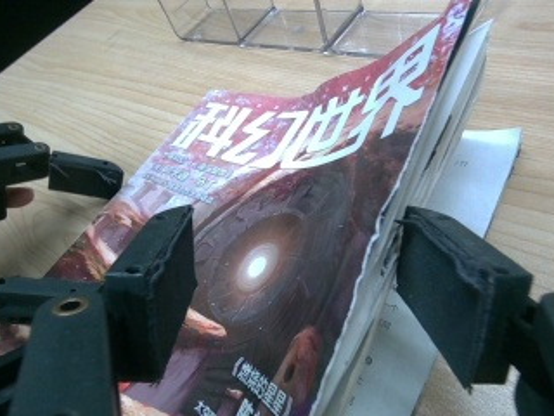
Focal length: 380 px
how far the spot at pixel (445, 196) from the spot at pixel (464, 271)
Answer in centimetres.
9.6 centimetres.
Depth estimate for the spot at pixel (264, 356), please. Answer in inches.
5.2 inches.
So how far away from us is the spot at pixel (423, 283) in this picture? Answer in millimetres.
86 millimetres.
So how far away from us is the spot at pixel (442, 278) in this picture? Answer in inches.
3.1 inches.
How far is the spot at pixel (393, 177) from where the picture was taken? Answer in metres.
0.098 metres.
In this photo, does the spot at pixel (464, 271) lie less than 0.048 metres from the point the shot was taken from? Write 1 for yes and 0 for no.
0
